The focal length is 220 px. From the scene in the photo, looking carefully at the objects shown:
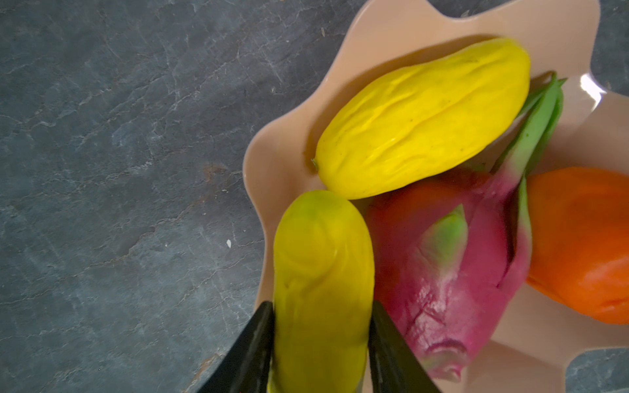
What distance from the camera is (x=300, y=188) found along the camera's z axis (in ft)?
0.469

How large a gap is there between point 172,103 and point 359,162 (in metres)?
0.161

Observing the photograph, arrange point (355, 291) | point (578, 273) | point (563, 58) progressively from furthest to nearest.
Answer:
point (563, 58) → point (578, 273) → point (355, 291)

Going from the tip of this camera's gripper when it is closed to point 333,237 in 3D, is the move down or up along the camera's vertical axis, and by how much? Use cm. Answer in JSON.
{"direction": "up", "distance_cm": 3.5}

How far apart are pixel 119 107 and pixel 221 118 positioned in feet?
0.269

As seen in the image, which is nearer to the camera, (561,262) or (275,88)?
(561,262)

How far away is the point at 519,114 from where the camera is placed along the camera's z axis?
12.6cm

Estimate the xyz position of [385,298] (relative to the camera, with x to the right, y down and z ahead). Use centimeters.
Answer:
(3.2, 4.9, 10.7)

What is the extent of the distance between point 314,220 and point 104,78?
0.212 metres

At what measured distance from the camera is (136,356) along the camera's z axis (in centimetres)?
19.8

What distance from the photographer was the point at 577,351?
143mm

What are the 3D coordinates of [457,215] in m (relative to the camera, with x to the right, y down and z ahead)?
(0.066, 0.011, 0.104)

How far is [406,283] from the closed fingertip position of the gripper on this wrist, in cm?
4.3

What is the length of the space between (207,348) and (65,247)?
0.145 meters

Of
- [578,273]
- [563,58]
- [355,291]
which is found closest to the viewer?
[355,291]

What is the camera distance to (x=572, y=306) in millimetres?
110

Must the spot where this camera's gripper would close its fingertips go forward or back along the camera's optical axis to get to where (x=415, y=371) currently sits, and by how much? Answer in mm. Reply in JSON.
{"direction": "back", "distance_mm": 34}

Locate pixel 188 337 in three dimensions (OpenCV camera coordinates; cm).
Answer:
(-11.7, 12.4, 19.6)

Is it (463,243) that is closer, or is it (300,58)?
(463,243)

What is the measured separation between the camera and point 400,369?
0.200ft

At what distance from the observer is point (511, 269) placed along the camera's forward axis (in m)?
0.104

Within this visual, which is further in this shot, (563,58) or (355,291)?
(563,58)

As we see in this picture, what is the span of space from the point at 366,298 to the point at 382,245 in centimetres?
4.0

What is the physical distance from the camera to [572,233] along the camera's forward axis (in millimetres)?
103

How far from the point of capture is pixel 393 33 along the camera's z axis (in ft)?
0.376

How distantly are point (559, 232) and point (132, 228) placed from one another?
286 mm

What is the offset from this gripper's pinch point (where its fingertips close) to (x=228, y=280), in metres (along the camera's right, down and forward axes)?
(-0.077, 0.022, 0.097)
